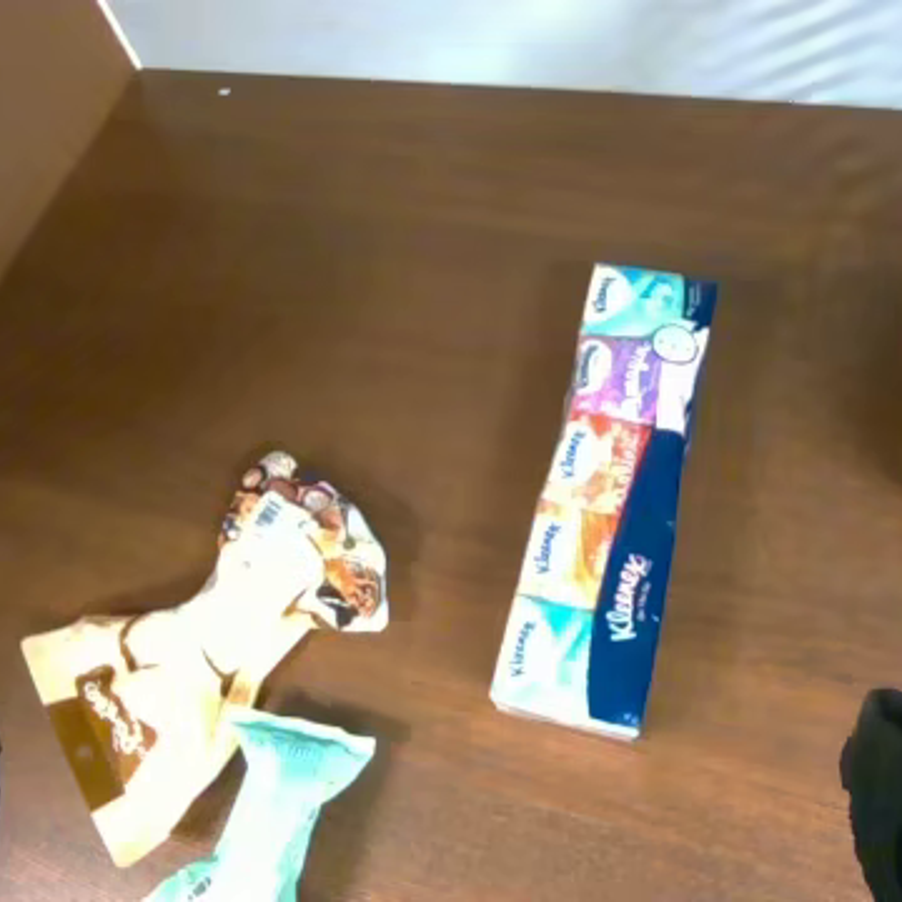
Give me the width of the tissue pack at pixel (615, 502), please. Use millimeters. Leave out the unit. 70
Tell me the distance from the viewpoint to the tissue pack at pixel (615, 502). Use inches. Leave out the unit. 16.9
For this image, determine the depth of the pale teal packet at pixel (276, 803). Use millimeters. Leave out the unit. 420
